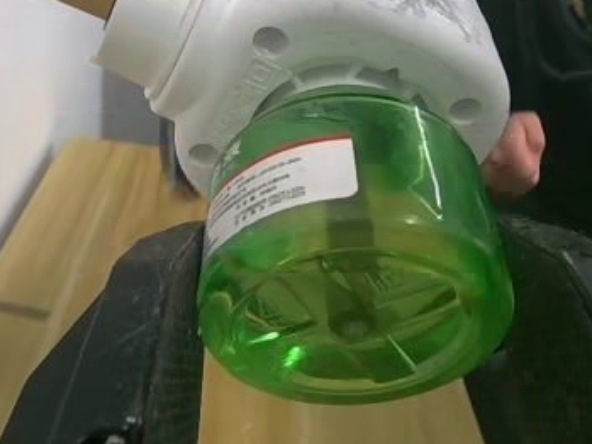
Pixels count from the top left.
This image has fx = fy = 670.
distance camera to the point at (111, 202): 50.7 cm.
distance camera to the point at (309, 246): 7.7 cm.
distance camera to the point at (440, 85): 10.2 cm.
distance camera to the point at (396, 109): 9.1 cm.
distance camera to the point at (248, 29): 9.6 cm.
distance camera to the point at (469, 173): 9.0 cm.
